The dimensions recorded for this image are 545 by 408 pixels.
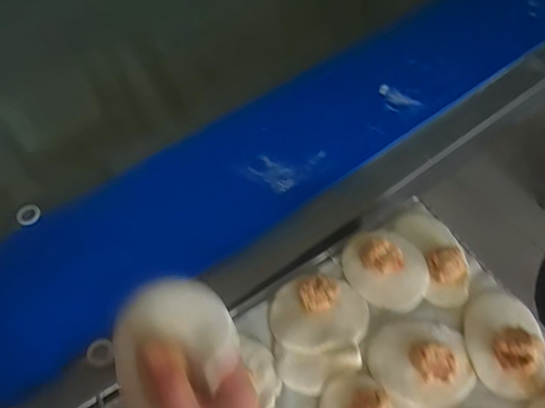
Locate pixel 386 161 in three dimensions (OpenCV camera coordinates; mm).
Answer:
(161, -60, 628)

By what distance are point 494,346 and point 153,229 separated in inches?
18.36

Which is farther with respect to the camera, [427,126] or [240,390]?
[427,126]

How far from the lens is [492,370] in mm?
462

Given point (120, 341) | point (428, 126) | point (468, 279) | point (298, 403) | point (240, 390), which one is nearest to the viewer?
point (240, 390)

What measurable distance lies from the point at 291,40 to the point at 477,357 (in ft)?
3.298

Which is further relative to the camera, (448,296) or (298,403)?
(448,296)

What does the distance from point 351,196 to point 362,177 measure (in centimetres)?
3.2

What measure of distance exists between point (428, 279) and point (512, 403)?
0.146 meters

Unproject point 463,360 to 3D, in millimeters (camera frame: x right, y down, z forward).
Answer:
(203, 167, 470)

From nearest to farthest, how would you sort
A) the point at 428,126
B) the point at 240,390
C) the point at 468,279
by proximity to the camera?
the point at 240,390 < the point at 468,279 < the point at 428,126

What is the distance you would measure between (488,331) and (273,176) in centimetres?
32.9

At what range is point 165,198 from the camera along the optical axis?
630mm

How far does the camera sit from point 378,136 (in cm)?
64.7

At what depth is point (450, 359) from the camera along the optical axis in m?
0.446

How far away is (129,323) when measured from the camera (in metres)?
0.335

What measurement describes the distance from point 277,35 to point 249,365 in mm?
985

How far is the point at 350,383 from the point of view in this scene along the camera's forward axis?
45.3 cm

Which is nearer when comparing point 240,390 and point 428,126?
point 240,390

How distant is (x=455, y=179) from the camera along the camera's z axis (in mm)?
730

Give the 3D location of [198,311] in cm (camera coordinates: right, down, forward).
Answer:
(-5.4, 7.9, 32.4)

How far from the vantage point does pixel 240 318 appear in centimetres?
49.7

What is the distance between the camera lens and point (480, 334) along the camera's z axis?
48.1 cm
